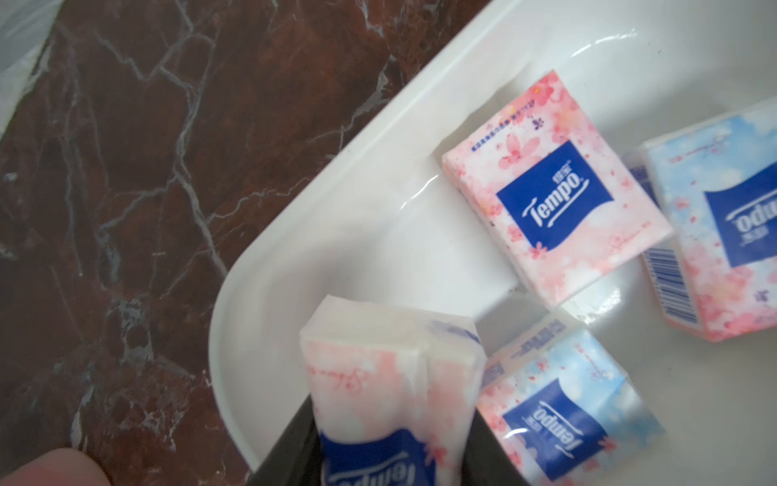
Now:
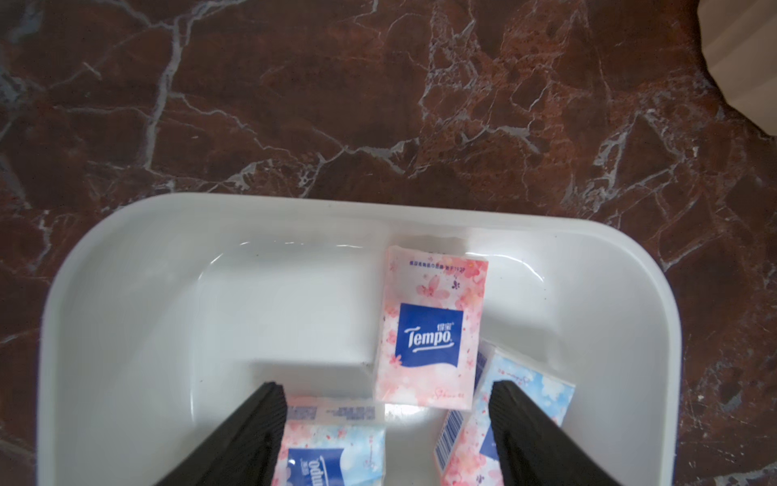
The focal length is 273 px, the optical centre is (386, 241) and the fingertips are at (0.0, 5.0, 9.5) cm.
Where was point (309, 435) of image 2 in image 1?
[512, 389]
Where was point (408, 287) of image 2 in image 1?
[491, 172]
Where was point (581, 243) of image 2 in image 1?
out of view
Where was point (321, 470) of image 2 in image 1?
[553, 415]
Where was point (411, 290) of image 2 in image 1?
[496, 173]
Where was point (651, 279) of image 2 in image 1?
out of view
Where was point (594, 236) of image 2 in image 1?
out of view
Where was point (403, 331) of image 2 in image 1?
[522, 217]
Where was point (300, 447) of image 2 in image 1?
[512, 406]
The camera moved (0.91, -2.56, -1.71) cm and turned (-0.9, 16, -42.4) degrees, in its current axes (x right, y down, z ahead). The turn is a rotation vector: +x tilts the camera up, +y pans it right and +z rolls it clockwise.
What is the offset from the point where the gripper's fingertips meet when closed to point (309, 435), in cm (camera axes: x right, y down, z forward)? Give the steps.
In image 1: (512, 389)
Lens distortion: small, but non-square pixels can throw off triangulation
Estimated depth ≈ 13.6 cm
Right of the camera ≈ -3.9 cm
Down from the camera ≈ 9.1 cm
From the fingertips = (right, down, depth) - fingertips = (-3.9, 9.1, 13.6) - (0.0, 5.0, 9.5) = (-3.9, 4.1, 4.1) cm
Between the fingers? no
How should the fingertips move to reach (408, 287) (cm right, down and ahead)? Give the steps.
In image 1: (491, 172)
Lens distortion: small, but non-square pixels can throw off triangulation
Estimated depth ≈ 13.9 cm
Right of the camera = (x - centre x) * depth / focal length = (408 - 386) * 13.9 / 273 = 1.1 cm
Down from the camera = (y - centre y) * depth / focal length = (287 - 241) * 13.9 / 273 = 2.3 cm
From the fingertips = (right, down, depth) - fingertips = (1.1, 2.3, 13.9) - (0.0, 5.0, 9.5) = (1.1, -2.7, 4.4) cm
Between the fingers? no
